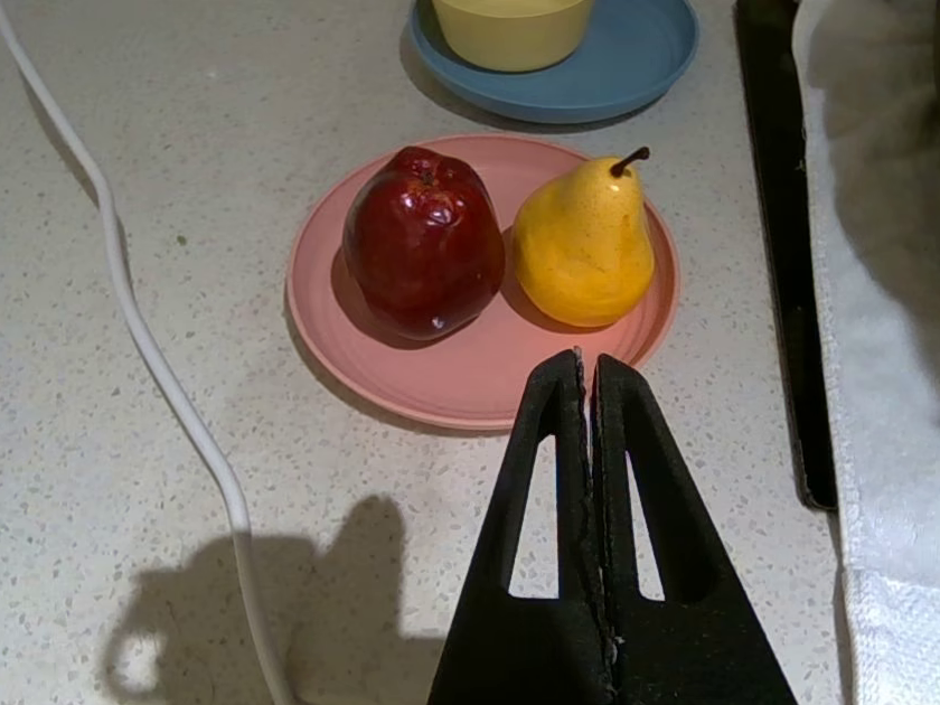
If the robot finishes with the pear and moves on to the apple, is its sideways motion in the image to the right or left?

left

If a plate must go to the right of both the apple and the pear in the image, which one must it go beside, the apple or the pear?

the pear

